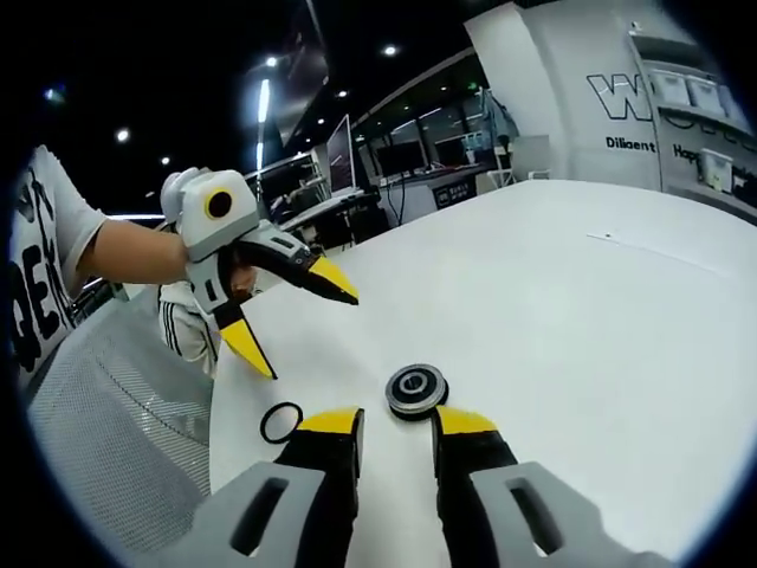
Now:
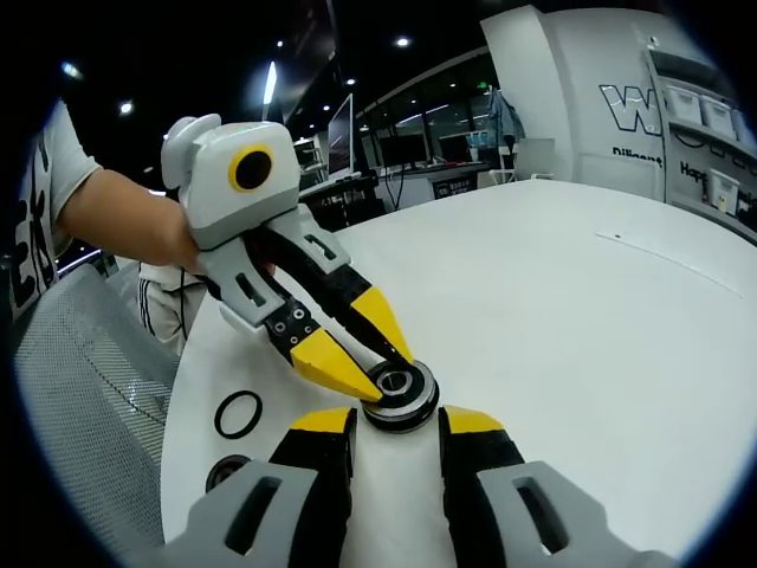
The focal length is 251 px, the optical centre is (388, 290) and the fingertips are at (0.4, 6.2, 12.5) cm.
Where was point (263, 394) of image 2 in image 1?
[302, 404]
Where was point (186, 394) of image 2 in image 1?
[227, 411]
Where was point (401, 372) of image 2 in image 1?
[418, 375]
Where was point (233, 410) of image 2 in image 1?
[276, 420]
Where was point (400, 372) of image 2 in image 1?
[418, 375]
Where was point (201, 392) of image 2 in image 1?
[242, 407]
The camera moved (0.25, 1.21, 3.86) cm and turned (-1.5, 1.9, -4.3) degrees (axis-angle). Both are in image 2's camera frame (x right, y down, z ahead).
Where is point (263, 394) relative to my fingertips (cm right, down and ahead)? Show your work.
In image 1: (302, 404)
Lens distortion: too large to triangulate
Estimated depth ≈ 15.8 cm
Right of the camera ≈ -9.3 cm
Down from the camera ≈ 7.7 cm
From the fingertips = (right, down, depth) - fingertips = (-9.3, 7.7, 15.8) - (0.4, 6.2, 12.5) = (-9.7, 1.5, 3.3) cm
Between the fingers? no
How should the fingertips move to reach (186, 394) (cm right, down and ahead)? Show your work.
In image 1: (227, 411)
Lens distortion: too large to triangulate
Estimated depth ≈ 16.4 cm
Right of the camera ≈ -19.2 cm
Down from the camera ≈ 9.9 cm
From the fingertips = (right, down, depth) - fingertips = (-19.2, 9.9, 16.4) - (0.4, 6.2, 12.5) = (-19.6, 3.7, 3.9) cm
Between the fingers? no
